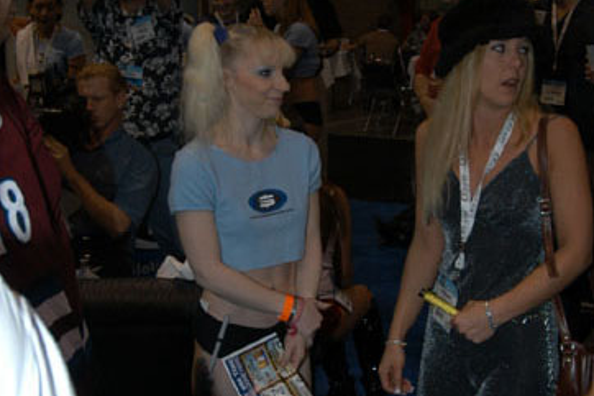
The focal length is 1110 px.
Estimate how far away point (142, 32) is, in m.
5.064
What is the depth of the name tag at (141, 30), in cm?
507.0
